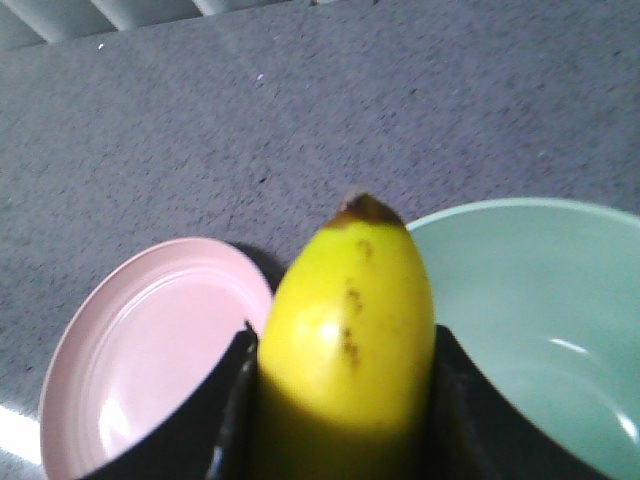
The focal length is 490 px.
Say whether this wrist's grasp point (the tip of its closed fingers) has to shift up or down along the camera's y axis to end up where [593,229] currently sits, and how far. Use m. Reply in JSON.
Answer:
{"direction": "up", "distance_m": 0.032}

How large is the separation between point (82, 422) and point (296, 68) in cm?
34.1

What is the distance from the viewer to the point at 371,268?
0.296 feet

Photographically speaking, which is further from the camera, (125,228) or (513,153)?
(125,228)

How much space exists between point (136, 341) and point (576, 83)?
14.46 inches

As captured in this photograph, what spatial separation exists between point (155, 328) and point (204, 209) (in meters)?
0.106

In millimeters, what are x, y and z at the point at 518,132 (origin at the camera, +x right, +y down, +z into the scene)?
(131, -65, 332)

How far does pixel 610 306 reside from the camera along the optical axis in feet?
0.741

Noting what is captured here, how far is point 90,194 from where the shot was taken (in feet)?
1.624

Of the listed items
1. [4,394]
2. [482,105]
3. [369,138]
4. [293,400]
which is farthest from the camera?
[4,394]

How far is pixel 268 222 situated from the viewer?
385 mm

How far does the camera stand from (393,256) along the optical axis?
9.3 centimetres

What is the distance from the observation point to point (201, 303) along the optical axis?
14.47 inches

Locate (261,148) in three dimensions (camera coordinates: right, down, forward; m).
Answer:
(-0.054, -0.070, 0.425)

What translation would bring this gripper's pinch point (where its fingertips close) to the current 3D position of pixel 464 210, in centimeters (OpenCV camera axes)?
(6.2, -4.0, 10.0)

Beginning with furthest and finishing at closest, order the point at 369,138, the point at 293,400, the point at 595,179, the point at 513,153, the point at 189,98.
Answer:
the point at 189,98, the point at 369,138, the point at 513,153, the point at 595,179, the point at 293,400

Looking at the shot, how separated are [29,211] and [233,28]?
11.45 inches

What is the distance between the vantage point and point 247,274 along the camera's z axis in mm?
343

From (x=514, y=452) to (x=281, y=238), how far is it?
0.312 meters

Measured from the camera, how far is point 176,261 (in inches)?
14.95

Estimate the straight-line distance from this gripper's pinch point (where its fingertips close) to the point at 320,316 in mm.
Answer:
34

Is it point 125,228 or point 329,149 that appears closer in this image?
point 329,149

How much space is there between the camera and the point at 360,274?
0.089m

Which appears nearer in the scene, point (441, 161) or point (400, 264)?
point (400, 264)

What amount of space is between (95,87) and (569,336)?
56.4cm

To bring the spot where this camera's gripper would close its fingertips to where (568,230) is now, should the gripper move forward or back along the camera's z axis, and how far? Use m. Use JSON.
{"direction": "forward", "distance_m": 0.090}

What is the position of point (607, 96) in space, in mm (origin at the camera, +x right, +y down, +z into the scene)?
(182, -86, 318)
